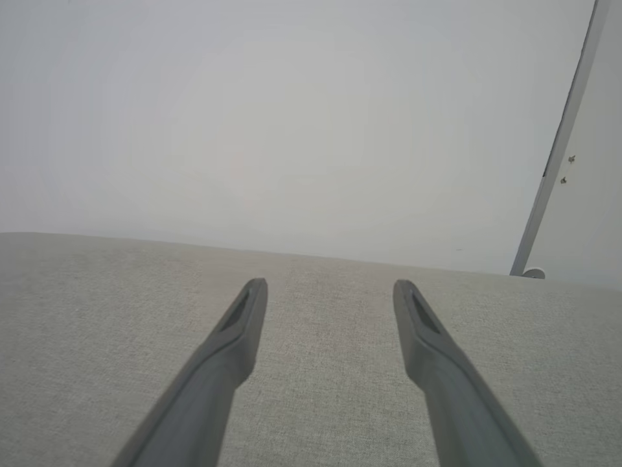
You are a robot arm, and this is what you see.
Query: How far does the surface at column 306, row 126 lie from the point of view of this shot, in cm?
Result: Around 55.3 cm.
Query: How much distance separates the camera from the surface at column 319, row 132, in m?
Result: 0.553 m, roughly.
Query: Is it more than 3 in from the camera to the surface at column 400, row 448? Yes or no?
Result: Yes.
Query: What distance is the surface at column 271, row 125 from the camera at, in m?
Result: Maybe 0.560 m.
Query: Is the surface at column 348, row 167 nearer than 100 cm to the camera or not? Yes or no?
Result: Yes.
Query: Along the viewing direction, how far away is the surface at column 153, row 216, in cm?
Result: Somewhere near 66.1 cm.
